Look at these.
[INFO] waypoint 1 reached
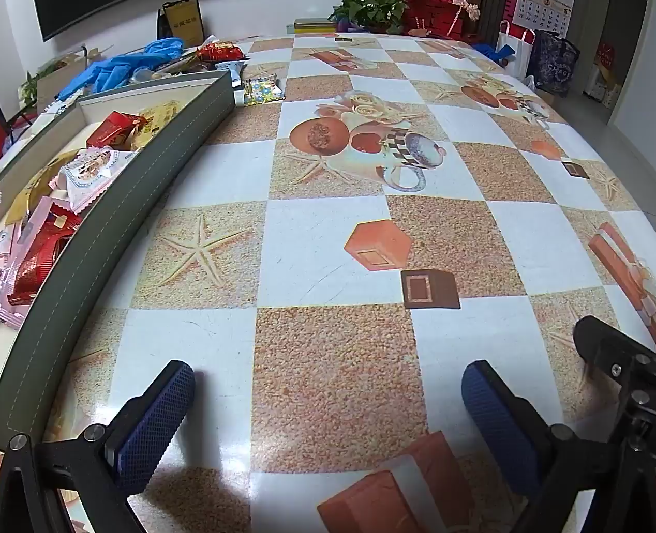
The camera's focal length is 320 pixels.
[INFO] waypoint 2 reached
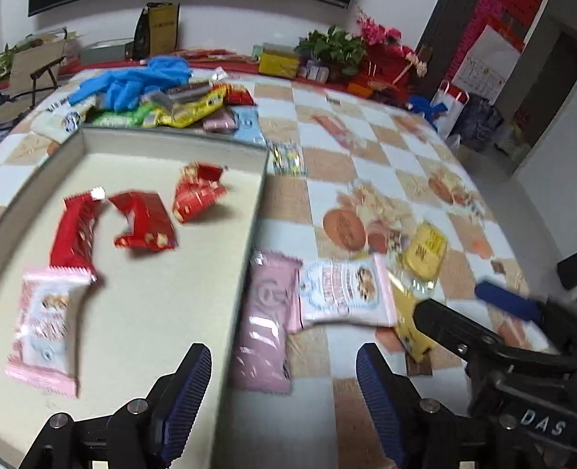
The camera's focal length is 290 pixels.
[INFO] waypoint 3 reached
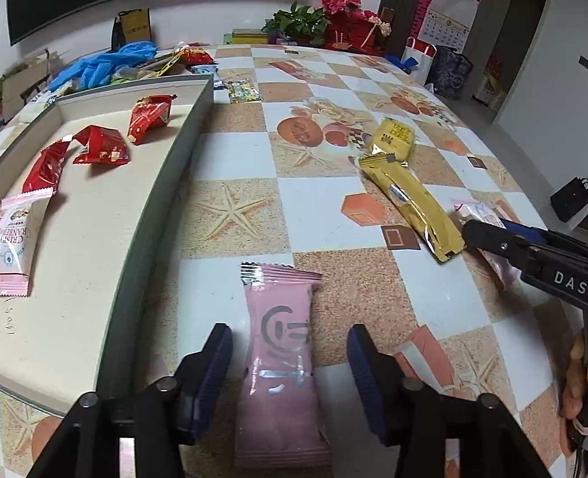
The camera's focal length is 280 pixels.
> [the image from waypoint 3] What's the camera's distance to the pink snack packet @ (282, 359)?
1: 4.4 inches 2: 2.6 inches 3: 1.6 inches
1
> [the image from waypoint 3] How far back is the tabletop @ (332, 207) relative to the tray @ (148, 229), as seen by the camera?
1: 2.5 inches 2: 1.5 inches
1
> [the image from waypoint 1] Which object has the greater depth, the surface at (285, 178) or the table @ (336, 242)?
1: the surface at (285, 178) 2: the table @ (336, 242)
1
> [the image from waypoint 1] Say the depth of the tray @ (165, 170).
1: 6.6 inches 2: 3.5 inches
1
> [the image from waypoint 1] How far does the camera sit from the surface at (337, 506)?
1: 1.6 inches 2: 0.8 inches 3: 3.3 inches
3
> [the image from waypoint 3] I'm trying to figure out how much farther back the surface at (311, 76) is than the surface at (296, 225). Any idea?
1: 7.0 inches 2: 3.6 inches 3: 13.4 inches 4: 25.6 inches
1
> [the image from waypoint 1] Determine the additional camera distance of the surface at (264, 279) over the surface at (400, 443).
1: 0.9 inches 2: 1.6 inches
2
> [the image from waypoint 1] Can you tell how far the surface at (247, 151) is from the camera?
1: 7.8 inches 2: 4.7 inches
1
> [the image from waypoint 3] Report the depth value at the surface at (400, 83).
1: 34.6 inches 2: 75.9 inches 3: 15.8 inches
3
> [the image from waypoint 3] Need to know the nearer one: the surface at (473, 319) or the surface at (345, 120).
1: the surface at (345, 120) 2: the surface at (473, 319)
2
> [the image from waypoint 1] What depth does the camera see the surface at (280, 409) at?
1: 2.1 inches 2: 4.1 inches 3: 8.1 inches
2
